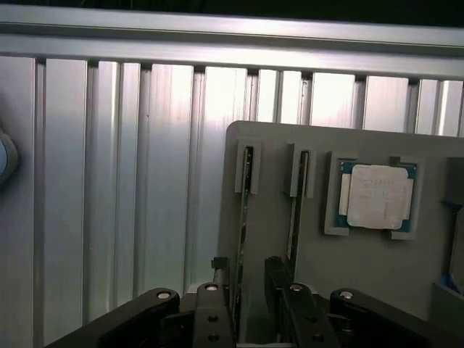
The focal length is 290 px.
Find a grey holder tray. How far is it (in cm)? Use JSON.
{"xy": [347, 275], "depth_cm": 20.3}
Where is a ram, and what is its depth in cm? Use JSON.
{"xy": [245, 210], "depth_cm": 19.2}
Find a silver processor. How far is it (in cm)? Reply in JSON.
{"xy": [376, 197], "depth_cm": 18.6}
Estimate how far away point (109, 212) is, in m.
0.211
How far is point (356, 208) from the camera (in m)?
0.187
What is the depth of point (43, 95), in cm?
20.6
